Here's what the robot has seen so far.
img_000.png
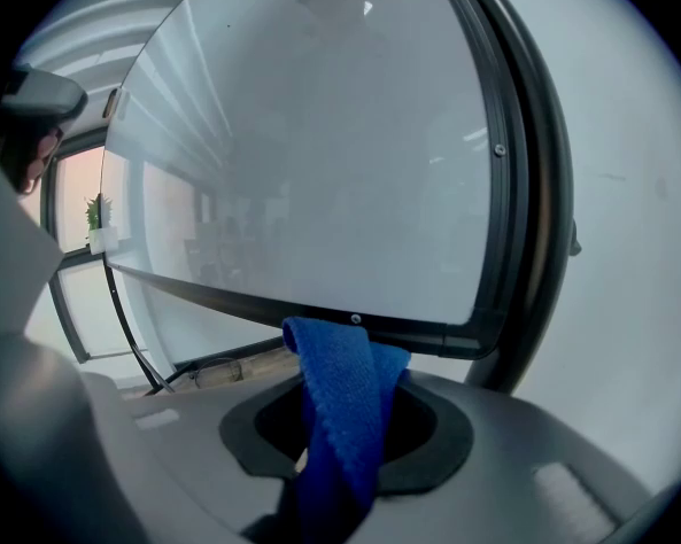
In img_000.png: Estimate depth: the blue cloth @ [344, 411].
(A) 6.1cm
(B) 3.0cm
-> A
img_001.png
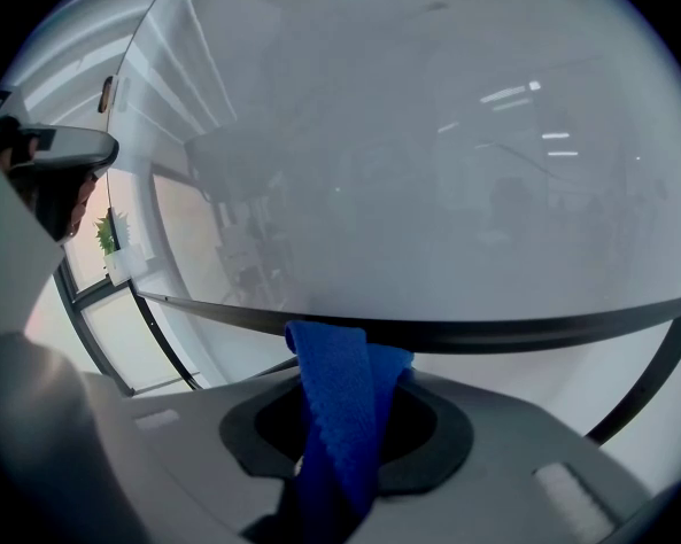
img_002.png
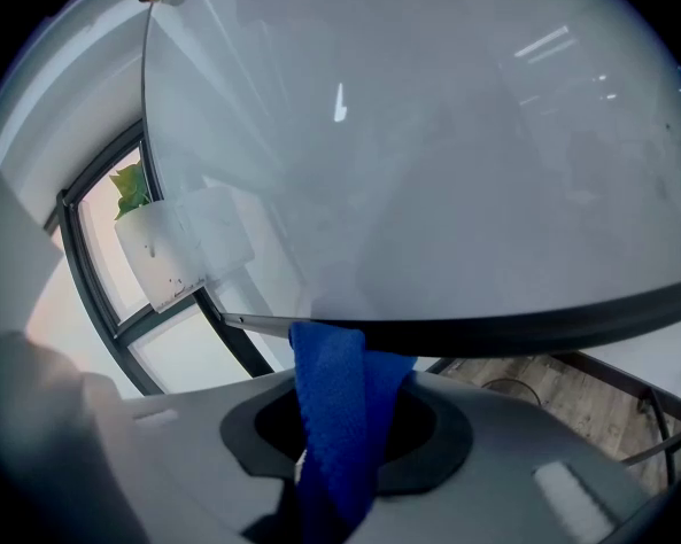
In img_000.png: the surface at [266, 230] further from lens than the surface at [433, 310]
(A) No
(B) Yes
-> B
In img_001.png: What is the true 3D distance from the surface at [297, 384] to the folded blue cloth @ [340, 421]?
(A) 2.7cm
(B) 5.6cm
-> A
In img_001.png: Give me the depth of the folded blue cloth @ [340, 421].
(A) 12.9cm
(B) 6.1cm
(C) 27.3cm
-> B
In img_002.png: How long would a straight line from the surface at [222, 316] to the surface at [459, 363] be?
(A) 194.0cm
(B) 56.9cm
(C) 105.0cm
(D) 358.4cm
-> C
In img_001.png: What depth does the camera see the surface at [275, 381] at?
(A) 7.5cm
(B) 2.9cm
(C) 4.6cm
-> A
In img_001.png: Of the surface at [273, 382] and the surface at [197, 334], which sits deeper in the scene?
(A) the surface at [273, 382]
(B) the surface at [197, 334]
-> B
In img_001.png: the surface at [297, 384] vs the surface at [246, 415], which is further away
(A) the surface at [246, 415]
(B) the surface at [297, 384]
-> B
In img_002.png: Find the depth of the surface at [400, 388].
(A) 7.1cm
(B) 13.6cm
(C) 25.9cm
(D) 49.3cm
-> A
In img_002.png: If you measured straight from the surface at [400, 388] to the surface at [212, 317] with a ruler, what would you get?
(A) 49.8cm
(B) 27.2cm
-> B
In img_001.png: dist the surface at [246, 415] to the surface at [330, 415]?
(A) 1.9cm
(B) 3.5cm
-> B
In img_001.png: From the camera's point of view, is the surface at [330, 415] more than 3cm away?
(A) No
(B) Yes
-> B
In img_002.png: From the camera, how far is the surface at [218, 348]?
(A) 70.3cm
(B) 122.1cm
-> A
